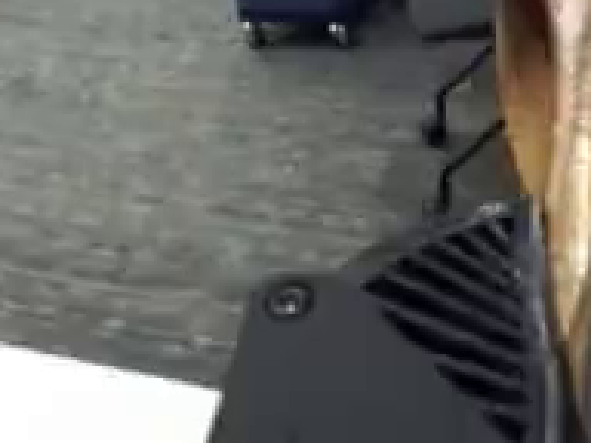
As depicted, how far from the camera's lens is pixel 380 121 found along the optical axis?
306.1 cm

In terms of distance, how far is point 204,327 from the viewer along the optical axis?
7.498 ft

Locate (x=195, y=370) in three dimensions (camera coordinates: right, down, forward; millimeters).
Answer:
(-168, 266, 2162)

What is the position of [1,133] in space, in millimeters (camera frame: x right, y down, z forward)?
(-744, -239, 3195)

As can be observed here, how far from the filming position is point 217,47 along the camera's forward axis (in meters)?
3.677

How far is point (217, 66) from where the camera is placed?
3511mm

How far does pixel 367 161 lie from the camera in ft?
9.394

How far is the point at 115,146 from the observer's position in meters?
3.072

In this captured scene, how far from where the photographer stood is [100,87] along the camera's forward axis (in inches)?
135.07

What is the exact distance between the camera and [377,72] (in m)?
3.376

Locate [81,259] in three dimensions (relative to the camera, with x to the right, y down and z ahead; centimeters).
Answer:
(-43.4, 7.5, 257.0)

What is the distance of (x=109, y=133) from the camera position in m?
3.135
